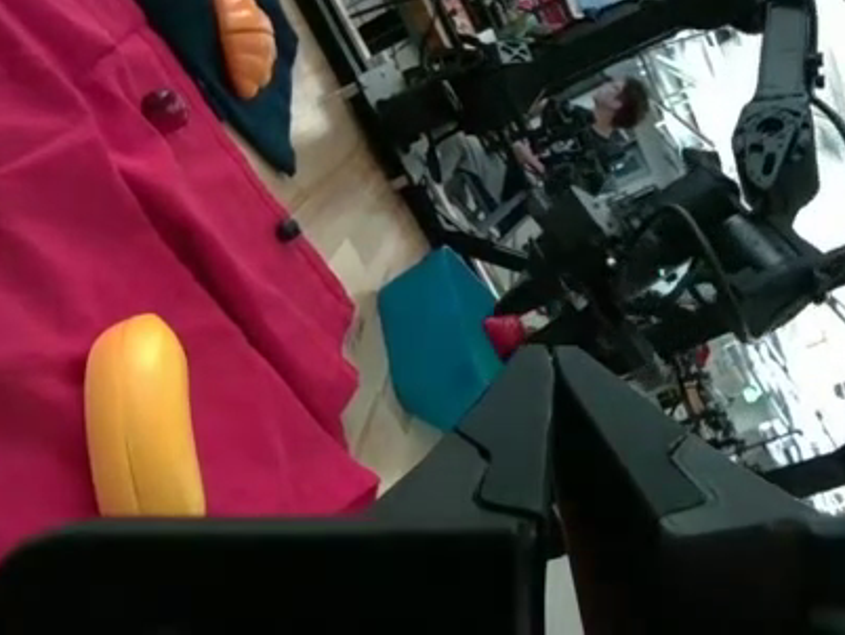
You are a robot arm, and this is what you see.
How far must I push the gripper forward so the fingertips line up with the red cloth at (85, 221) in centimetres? 16.6
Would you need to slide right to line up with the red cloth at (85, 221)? no
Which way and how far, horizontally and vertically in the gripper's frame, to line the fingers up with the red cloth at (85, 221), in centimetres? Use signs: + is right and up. -17.8, -2.3
